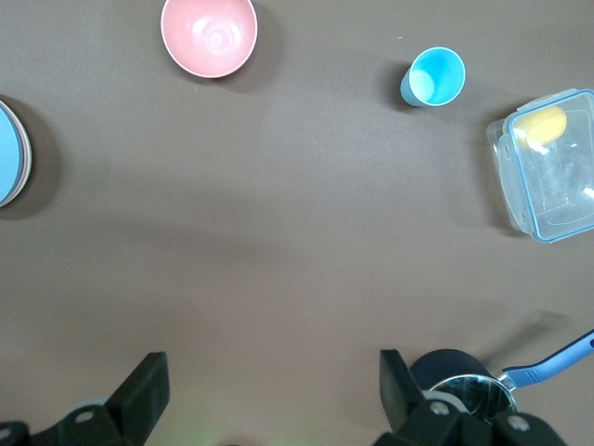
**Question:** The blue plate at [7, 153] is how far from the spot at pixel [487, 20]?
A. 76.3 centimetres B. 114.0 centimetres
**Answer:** A

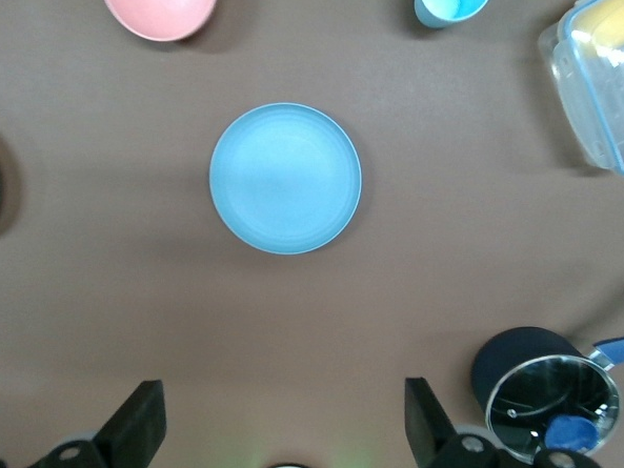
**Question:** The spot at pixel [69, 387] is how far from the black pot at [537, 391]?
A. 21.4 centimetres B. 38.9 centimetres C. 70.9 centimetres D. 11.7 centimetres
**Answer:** C

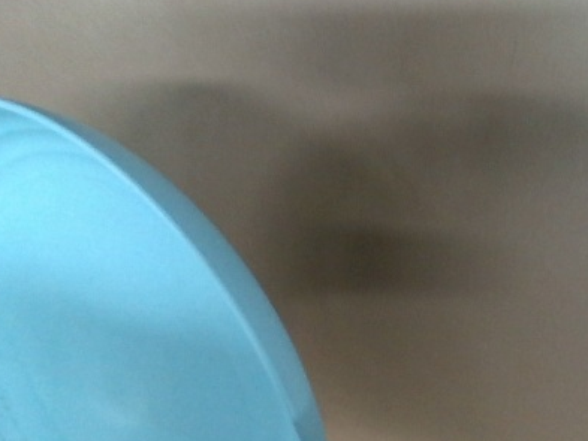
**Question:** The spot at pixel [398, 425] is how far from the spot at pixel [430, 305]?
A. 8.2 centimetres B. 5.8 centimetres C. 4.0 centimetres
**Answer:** A

